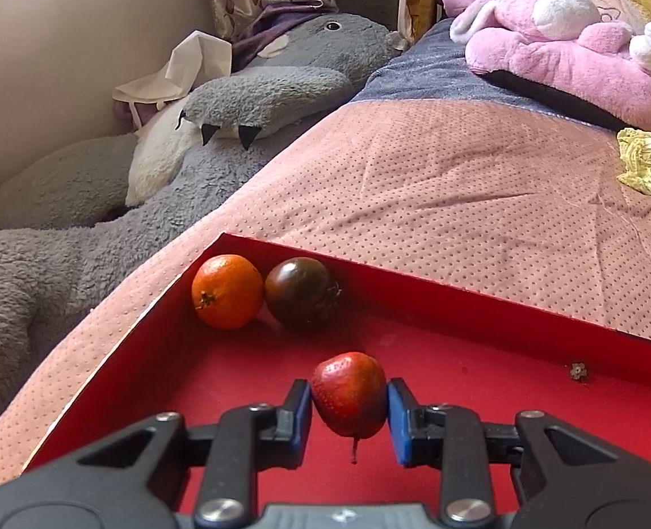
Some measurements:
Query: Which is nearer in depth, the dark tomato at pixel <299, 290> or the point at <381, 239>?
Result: Closer: the dark tomato at pixel <299, 290>
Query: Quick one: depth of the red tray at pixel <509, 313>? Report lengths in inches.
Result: Approximately 8.1 inches.
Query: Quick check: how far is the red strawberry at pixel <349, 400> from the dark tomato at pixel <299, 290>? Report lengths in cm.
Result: roughly 9.1 centimeters
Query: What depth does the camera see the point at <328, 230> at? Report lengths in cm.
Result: I'd estimate 29.8 centimeters.
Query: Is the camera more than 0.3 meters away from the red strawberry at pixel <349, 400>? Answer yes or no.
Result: no
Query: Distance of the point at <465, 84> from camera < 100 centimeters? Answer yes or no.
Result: yes
